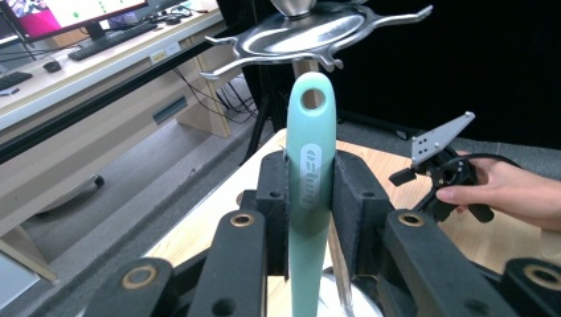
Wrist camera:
| 3D distance between point (x=192, y=156) and the spatula handle located at (x=307, y=164) | 1.86 m |
| 3D distance between point (x=379, y=94) and point (x=7, y=226) | 1.78 m |
| 3D distance between point (x=244, y=122) and point (x=298, y=194) | 1.98 m |
| 3D distance between point (x=409, y=37) and point (x=248, y=297) | 1.45 m |
| closer to camera (point (x=192, y=156) vs the spatula handle located at (x=307, y=164)) | The spatula handle located at (x=307, y=164) |
